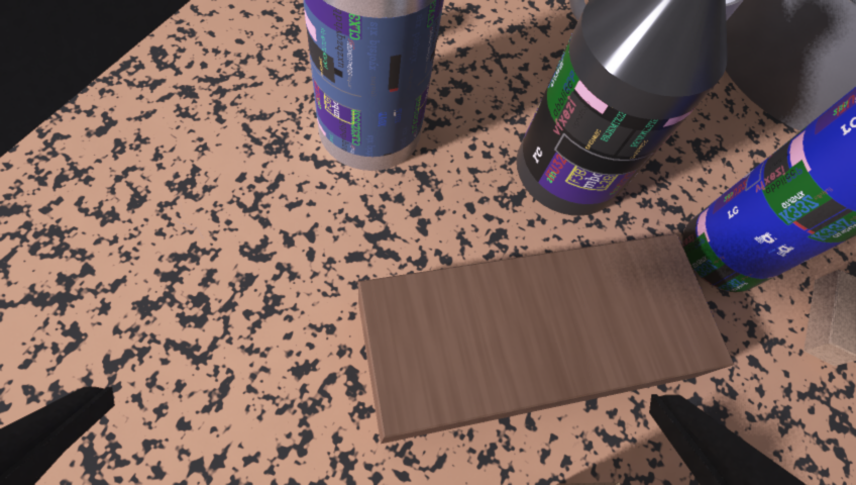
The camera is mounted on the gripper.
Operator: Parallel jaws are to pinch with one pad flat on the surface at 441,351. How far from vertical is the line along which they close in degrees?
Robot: 0 deg.
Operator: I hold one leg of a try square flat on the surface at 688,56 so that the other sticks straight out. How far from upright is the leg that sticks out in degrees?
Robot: 55 deg.
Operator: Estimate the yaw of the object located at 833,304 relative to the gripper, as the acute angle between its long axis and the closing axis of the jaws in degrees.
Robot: 64 deg.
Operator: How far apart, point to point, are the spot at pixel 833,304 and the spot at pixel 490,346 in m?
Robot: 0.207 metres.
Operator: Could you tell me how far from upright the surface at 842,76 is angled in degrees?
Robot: 3 deg.
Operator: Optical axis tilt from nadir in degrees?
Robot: 26 deg.
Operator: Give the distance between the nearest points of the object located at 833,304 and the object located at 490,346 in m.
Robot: 0.072 metres.
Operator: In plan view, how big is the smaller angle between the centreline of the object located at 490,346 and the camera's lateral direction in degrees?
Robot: 12 deg.
